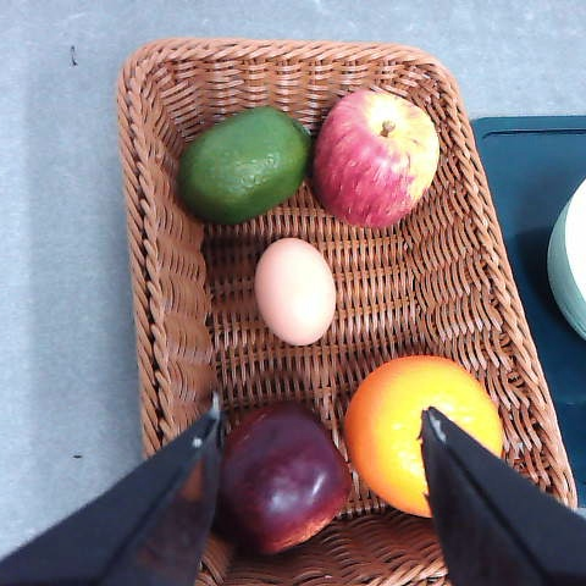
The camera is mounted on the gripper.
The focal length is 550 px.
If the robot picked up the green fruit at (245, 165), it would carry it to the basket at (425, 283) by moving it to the right in the frame.
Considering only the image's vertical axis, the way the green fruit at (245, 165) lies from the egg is up.
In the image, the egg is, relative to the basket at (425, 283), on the left.
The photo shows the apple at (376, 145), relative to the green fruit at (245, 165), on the right.
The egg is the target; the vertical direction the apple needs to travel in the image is down.
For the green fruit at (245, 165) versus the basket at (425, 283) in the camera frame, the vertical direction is up.
